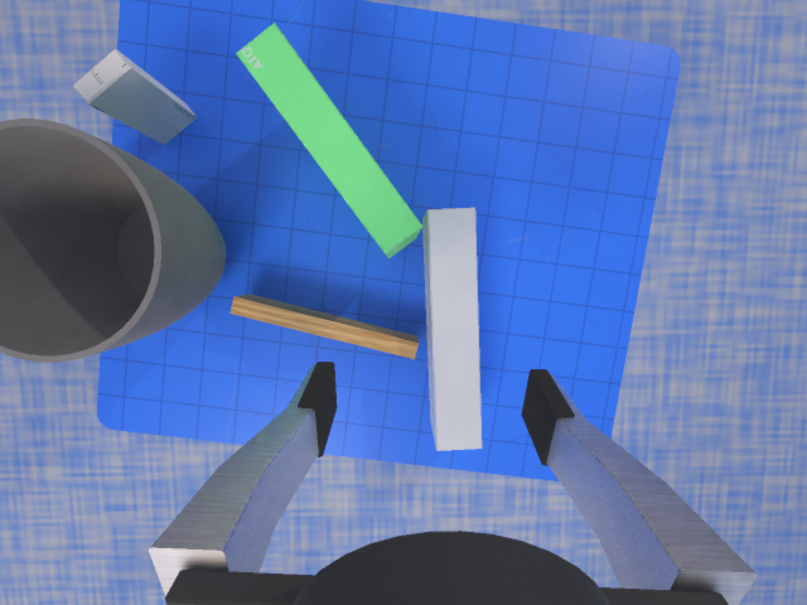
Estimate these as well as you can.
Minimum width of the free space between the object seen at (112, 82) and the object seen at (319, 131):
6 centimetres
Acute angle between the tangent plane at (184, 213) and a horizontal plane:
86 degrees
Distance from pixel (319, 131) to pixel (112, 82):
11 centimetres
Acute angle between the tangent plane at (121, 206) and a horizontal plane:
71 degrees
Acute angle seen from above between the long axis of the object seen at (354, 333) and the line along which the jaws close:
13 degrees
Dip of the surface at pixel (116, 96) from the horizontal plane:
90 degrees
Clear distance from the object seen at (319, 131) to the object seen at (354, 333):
5 centimetres
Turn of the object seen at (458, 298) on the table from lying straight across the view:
87 degrees
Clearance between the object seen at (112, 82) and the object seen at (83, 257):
2 centimetres
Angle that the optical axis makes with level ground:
85 degrees
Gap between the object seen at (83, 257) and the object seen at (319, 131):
6 centimetres
